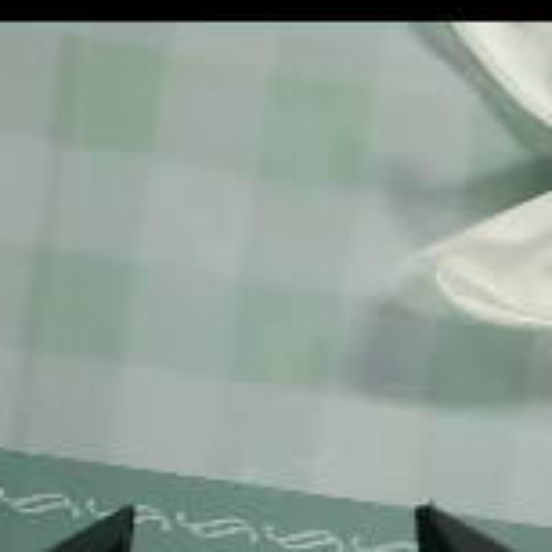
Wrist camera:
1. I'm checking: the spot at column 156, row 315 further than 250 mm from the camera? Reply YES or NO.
YES.
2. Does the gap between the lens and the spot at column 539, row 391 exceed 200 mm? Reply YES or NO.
YES.
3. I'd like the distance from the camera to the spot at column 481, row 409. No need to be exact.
332 mm.
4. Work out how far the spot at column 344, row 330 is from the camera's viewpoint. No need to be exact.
327 mm.
